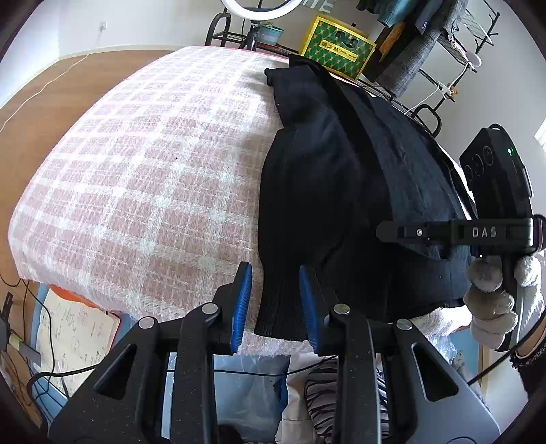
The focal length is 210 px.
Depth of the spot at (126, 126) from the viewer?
around 18.7 cm
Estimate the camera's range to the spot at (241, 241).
around 15.2 cm
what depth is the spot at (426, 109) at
around 103.6 cm
